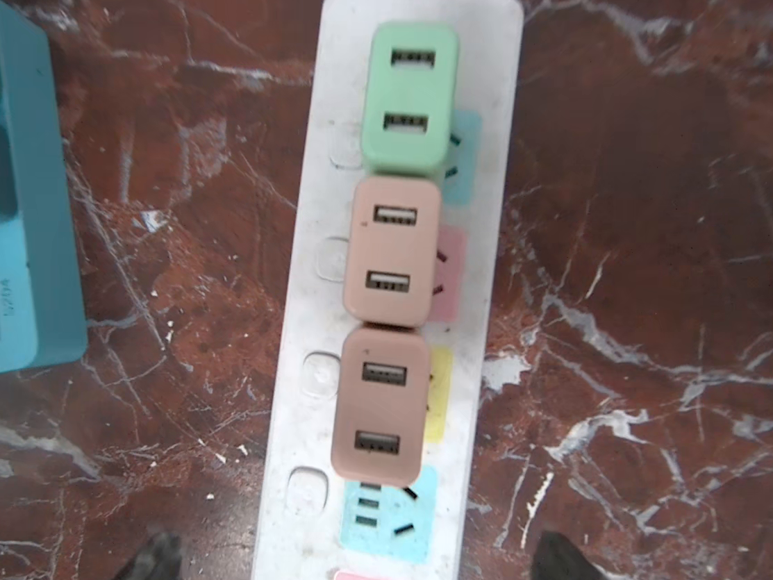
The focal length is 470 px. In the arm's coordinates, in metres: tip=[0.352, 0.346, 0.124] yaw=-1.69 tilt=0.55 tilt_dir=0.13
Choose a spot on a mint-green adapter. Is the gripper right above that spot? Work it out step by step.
Mint-green adapter: pixel (411, 96)
Going straight down, the gripper lands at: (367, 486)
Gap right in the picture ~ 0.014 m
Gap up in the picture ~ 0.103 m
Picture right, in the arm's axes = (cos(yaw), sin(yaw)) = (cos(-1.69), sin(-1.69)) = (-0.119, -0.993)
Picture up, in the arm's axes = (-sin(yaw), cos(yaw)) = (0.993, -0.119)
Move = gap right * picture right + gap up * picture up = 0.014 * (-0.119, -0.993) + 0.103 * (0.993, -0.119) = (0.101, -0.026) m
Goal = tip + move = (0.352, 0.346) + (0.101, -0.026) = (0.453, 0.320) m
Distance to move = sqrt(0.101**2 + (-0.026)**2) = 0.104 m
Lined up (within 0.02 m)? 0.104 >= 0.02, so no
